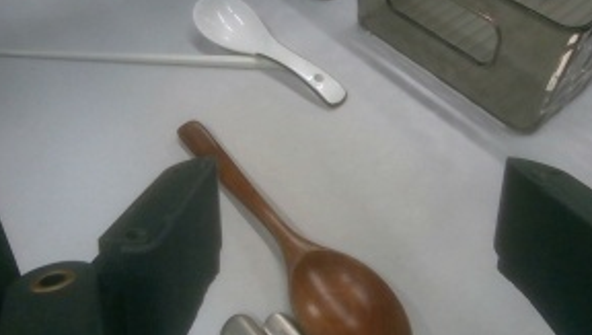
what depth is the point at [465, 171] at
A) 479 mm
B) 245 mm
B
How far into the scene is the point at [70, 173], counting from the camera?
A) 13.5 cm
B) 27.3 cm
B
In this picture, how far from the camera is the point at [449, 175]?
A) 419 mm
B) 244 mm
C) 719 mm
B
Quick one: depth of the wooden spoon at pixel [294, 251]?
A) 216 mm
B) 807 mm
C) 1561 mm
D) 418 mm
A
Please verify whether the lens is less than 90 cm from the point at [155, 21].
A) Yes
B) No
A
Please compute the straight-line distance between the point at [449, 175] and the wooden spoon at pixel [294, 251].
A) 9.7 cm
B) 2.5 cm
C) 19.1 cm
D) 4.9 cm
A
